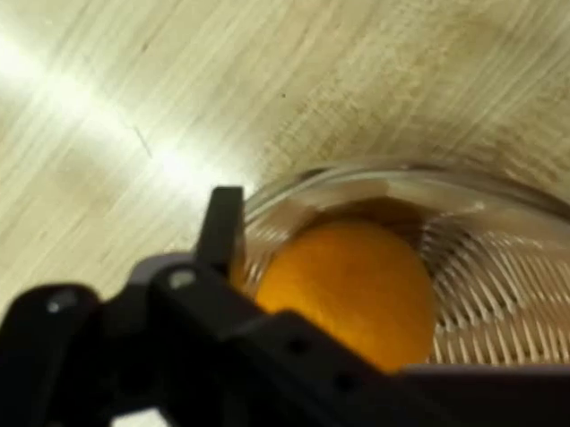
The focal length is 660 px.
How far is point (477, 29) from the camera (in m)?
0.21
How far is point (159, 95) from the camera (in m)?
0.24
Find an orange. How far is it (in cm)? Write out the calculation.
Location: (345, 274)
Edges: (283, 248), (434, 325)
Apparent span = √((434 - 283)² + (325 - 248)²) = 169 px
Actual span ≈ 5.1 cm
Depth = focal length × actual span / apparent span = 660 × 5.1 / 169 = 19.9 cm
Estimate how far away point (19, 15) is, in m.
0.24
